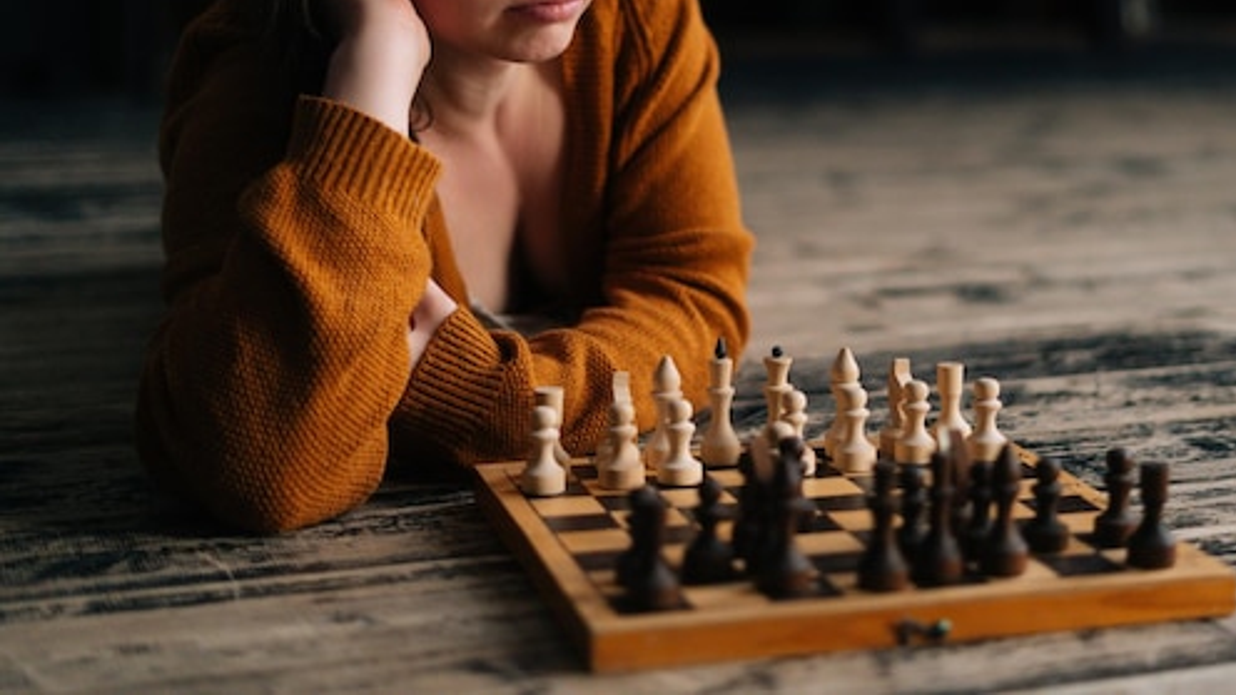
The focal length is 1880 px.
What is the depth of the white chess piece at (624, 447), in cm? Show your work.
Endpoints: (616, 402), (624, 493)
Actual size ≈ 6.7 cm
Size in the image = √((624 - 616)² + (493 - 402)²) = 91 px
Depth = focal length · actual size / size in the image = 1880 · 6.7 / 91 = 138.4 cm
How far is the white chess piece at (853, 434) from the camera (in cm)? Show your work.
Endpoints: (854, 381), (854, 476)
Actual size ≈ 7.2 cm
Size in the image = 476 - 381 = 95 px
Depth = focal length · actual size / size in the image = 1880 · 7.2 / 95 = 142.5 cm
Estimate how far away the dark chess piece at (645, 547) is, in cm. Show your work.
Endpoints: (634, 489), (656, 611)
Actual size ≈ 7.4 cm
Size in the image = √((656 - 634)² + (611 - 489)²) = 124 px
Depth = focal length · actual size / size in the image = 1880 · 7.4 / 124 = 112.2 cm
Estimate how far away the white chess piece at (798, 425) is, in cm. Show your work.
Endpoints: (789, 384), (805, 476)
Actual size ≈ 7.2 cm
Size in the image = √((805 - 789)² + (476 - 384)²) = 93 px
Depth = focal length · actual size / size in the image = 1880 · 7.2 / 93 = 145.5 cm
